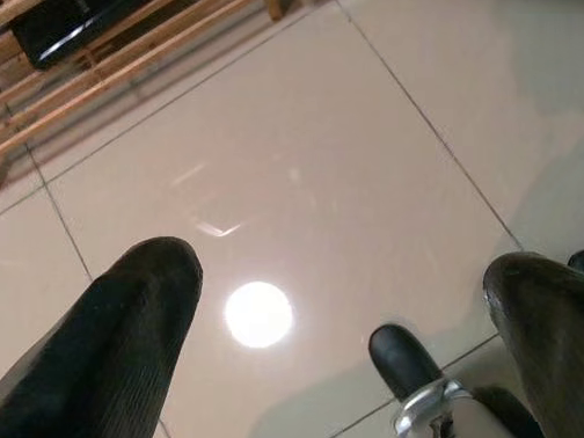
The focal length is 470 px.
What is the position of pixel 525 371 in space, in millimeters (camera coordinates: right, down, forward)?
(44, 28, 86)

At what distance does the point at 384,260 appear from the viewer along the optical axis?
2.171 feet

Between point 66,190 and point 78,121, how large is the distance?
0.116m

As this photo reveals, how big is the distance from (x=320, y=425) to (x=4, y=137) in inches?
26.04

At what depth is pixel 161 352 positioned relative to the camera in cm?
8.0

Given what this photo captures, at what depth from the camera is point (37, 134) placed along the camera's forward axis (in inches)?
31.10

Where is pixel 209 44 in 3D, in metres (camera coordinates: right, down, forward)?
(-0.133, -0.280, 0.760)

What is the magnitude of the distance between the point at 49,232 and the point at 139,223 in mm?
152

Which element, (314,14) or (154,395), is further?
(314,14)

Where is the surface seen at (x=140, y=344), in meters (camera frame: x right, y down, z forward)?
(-0.023, 0.019, 0.072)

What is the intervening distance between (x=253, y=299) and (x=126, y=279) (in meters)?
0.619

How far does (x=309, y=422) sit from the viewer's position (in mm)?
639

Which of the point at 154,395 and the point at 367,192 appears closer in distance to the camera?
the point at 154,395

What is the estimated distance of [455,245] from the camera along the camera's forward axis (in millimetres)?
645

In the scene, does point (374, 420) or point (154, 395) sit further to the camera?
point (374, 420)

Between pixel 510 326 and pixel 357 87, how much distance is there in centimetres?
66.8

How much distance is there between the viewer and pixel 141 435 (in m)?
0.075

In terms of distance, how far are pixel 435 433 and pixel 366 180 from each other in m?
0.453

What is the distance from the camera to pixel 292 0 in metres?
0.747

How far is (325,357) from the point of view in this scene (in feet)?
2.148

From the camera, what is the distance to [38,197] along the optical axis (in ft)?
2.534
